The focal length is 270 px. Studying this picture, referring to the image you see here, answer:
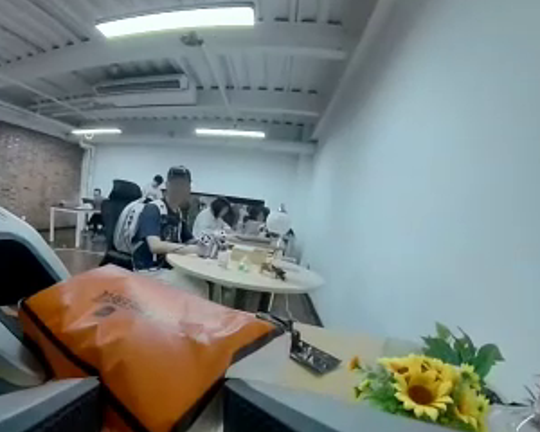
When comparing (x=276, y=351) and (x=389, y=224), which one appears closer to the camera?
(x=276, y=351)

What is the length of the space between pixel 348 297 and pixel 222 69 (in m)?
3.40

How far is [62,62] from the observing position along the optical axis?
8.505ft

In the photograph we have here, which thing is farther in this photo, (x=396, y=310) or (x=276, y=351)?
(x=396, y=310)

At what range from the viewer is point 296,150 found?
17.426ft

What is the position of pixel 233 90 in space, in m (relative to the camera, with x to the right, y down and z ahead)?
(-0.519, -2.122, 4.457)

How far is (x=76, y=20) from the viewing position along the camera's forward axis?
216.0 cm

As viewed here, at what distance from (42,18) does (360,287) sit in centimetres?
413.8

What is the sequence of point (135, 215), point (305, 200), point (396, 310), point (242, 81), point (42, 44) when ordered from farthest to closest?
point (305, 200) > point (242, 81) > point (42, 44) > point (135, 215) > point (396, 310)

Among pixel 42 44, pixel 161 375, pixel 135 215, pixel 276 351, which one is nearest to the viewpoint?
pixel 161 375

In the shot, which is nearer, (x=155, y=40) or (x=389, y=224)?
(x=389, y=224)

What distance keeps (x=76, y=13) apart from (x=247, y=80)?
2.63 metres

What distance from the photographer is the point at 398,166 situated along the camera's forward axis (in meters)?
1.85

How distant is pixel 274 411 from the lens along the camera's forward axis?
2.62 inches

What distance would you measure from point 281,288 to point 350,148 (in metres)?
2.19

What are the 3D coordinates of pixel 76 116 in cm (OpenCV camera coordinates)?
(-378.6, -224.3, 446.2)

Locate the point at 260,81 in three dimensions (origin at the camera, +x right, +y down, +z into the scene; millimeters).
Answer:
(-58, -2099, 4192)

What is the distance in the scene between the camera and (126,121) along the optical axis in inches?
192.81

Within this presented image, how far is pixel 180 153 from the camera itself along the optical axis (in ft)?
16.71

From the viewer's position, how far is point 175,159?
16.658 feet

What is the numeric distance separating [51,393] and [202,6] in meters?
2.26

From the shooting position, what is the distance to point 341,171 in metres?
3.38

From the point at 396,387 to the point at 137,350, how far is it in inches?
15.89
